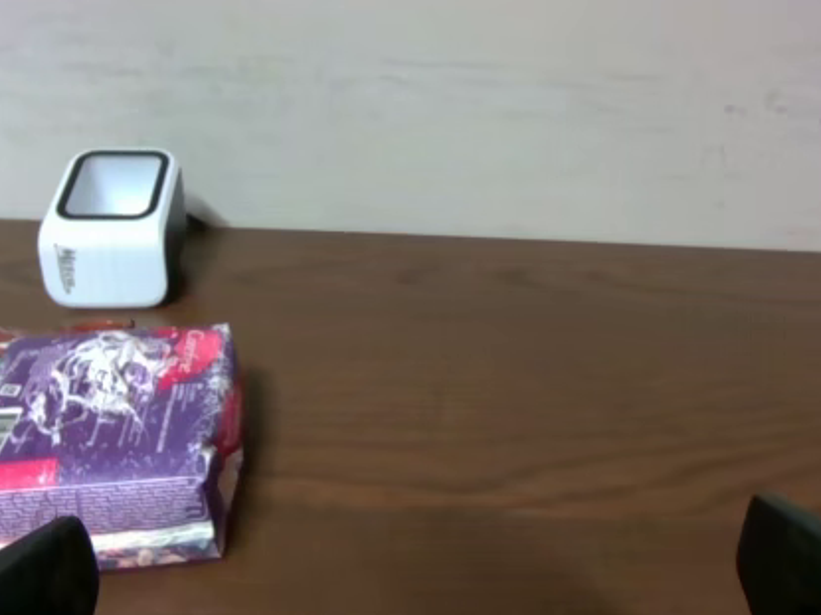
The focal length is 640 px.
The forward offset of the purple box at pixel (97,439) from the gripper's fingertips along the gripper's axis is 0.153 m.
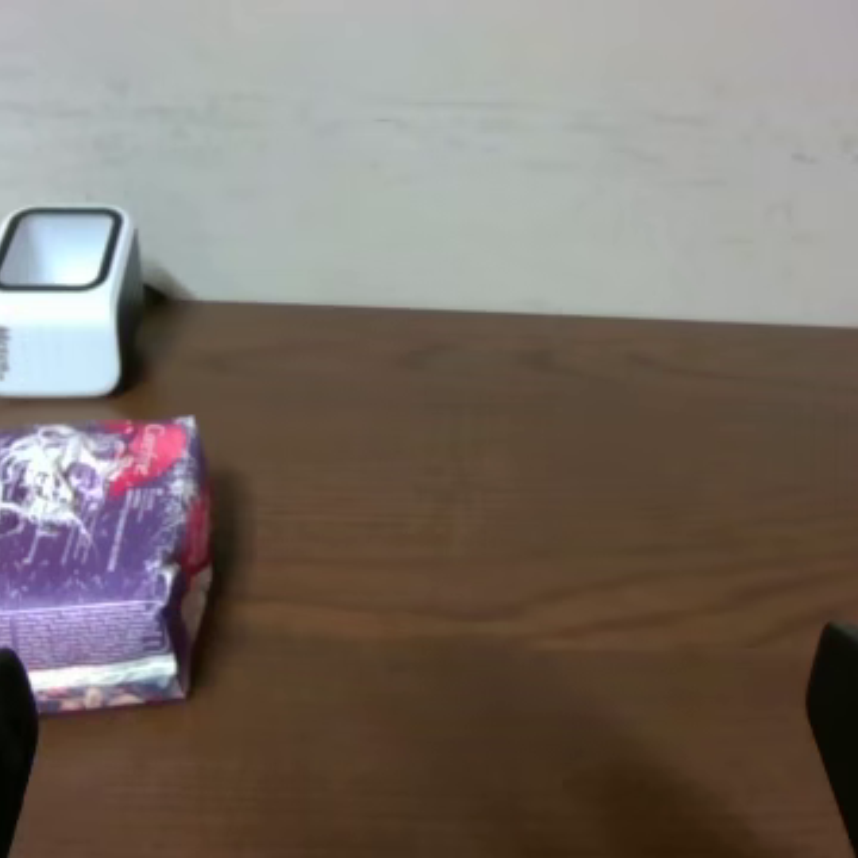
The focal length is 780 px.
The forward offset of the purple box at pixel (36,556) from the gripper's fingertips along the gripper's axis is 0.153 m.
